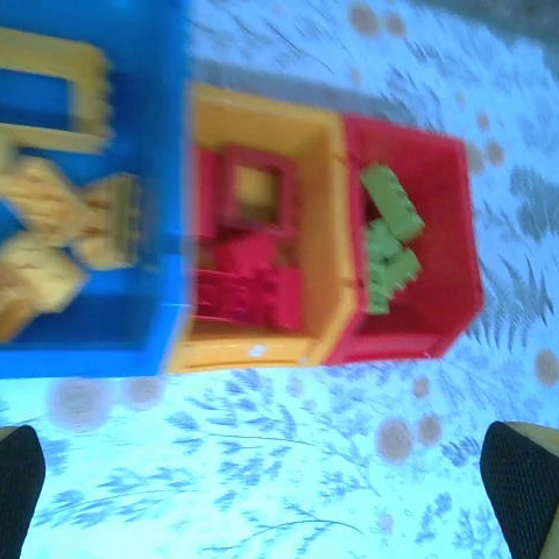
Question: you're the gripper. is the blue bin @ [28, 355] less than 40 cm from your fingertips?
Answer: Yes.

Question: From fingertips to the orange-yellow bin @ [248, 347], what's the distance? (Unit: cm)
Answer: Close to 21.2 cm.

